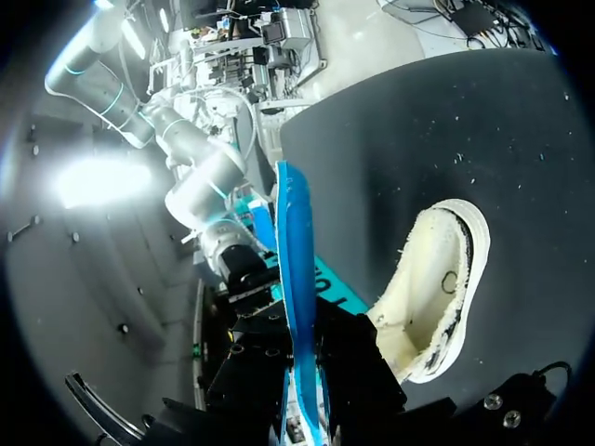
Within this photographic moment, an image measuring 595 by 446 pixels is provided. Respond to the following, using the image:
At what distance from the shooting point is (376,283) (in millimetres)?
328

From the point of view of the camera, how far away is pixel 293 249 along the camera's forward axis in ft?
0.251

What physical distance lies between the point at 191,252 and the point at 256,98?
4833 millimetres

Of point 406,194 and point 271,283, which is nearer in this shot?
point 406,194

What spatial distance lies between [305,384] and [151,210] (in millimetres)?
4637

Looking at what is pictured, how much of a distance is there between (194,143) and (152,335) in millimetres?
3407

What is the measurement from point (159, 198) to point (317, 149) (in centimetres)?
486.0

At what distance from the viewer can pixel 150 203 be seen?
10.844ft

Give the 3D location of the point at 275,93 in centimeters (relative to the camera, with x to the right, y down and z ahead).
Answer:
(-40.9, -201.6, 240.7)

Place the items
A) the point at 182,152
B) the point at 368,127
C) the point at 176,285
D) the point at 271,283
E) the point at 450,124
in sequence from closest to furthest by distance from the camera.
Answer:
the point at 450,124 < the point at 368,127 < the point at 271,283 < the point at 182,152 < the point at 176,285

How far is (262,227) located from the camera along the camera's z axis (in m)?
1.468

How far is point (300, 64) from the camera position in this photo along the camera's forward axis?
140.8 cm

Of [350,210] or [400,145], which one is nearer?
[400,145]

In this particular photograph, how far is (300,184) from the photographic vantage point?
0.082 m

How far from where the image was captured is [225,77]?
2.440 meters

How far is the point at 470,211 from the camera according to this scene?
0.405 feet

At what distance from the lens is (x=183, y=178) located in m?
0.313

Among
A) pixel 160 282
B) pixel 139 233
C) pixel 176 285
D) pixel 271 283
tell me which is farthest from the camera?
pixel 176 285

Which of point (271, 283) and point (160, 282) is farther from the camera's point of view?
point (160, 282)

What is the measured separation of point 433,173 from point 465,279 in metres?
0.112

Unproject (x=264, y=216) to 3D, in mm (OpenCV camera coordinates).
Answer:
(-287, -94, 1442)

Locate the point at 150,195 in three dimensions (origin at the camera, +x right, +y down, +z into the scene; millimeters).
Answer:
(-3372, -729, 3325)

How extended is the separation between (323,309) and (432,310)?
194 mm
